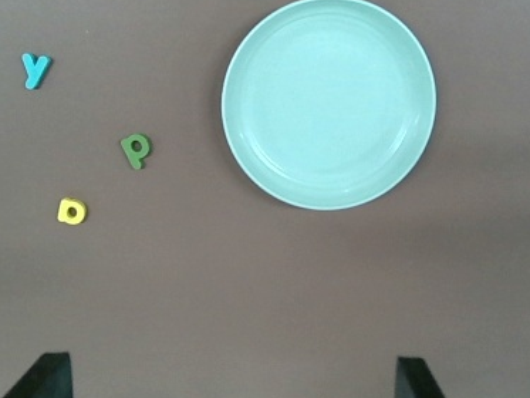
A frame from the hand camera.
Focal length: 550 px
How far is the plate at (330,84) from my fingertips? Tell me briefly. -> About 39.2 centimetres straight-line.
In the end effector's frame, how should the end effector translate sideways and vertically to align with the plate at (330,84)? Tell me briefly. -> Shift 6.7 centimetres right and 9.7 centimetres up.
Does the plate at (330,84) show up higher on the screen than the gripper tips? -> Yes.
